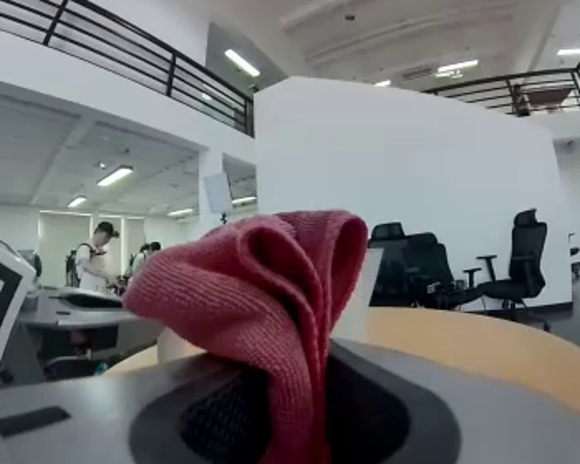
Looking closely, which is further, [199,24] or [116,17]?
[199,24]

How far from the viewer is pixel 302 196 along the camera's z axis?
349.1 cm

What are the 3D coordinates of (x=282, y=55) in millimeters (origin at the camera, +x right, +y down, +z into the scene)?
(-202, -4098, 5062)

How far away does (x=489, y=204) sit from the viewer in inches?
93.28

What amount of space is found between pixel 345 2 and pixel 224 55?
3.005 meters

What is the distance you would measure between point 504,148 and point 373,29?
4.989 meters

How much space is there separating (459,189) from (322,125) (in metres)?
2.015

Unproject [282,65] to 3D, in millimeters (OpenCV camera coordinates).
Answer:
(-197, -3817, 5075)

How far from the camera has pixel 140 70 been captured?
2409 mm

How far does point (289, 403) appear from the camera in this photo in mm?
78

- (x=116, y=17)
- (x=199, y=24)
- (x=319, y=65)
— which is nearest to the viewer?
(x=116, y=17)

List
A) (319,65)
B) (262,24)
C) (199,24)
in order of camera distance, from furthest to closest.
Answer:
1. (319,65)
2. (262,24)
3. (199,24)

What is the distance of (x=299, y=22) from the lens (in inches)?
190.43

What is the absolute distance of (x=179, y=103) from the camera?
2.725 meters

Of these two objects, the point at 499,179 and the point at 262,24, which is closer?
the point at 499,179

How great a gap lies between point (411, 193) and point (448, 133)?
880mm

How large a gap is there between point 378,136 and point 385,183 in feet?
2.058

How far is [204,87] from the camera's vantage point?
342.1cm

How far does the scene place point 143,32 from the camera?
7.681 ft

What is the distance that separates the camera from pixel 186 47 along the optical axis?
3.045 metres

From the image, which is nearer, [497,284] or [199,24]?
[497,284]

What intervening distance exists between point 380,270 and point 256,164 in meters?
2.538

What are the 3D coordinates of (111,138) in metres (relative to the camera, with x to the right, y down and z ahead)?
(-2.409, -1.227, 2.856)
